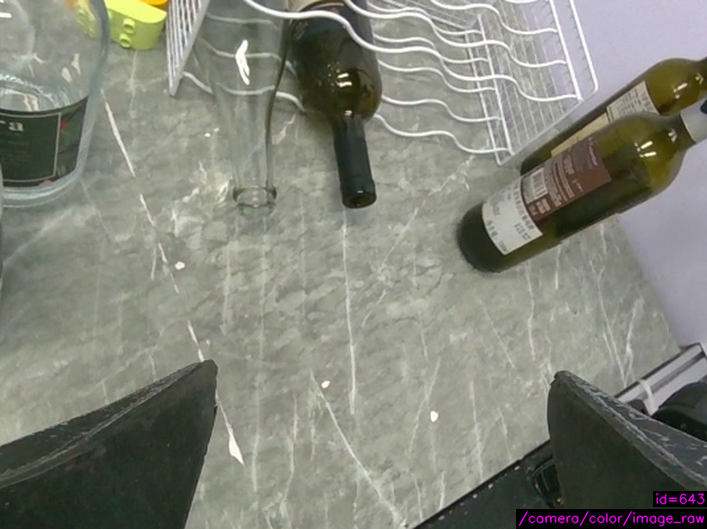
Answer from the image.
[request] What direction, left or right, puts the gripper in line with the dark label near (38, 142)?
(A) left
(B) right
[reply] (A) left
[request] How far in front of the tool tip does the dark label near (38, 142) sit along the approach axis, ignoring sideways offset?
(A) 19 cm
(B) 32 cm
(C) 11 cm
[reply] (A) 19 cm
